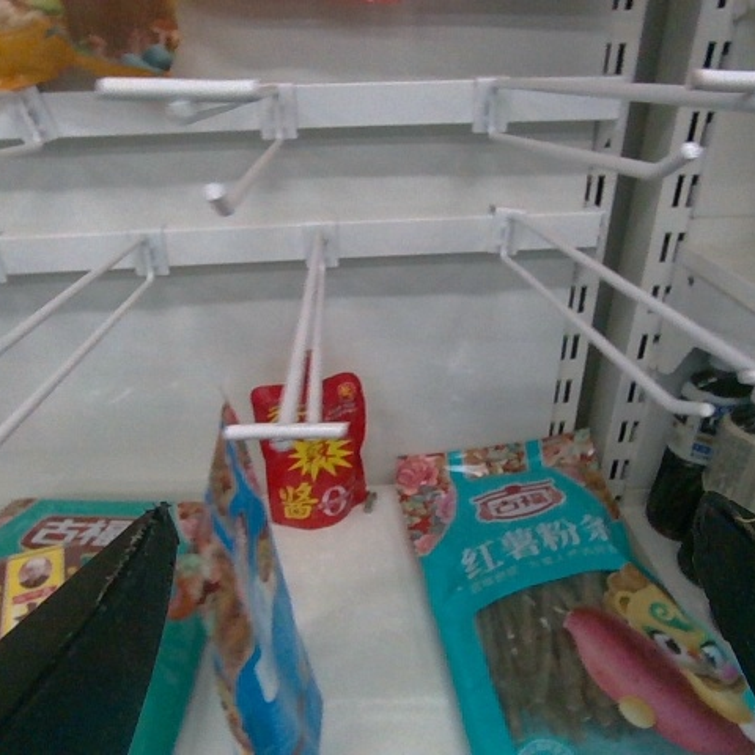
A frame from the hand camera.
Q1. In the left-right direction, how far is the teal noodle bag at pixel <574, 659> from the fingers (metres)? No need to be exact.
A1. Right by 0.13 metres.

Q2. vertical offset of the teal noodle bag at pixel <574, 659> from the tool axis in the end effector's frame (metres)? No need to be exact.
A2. Down by 0.29 metres.

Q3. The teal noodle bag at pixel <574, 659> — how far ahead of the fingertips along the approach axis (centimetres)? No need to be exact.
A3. About 19 centimetres.

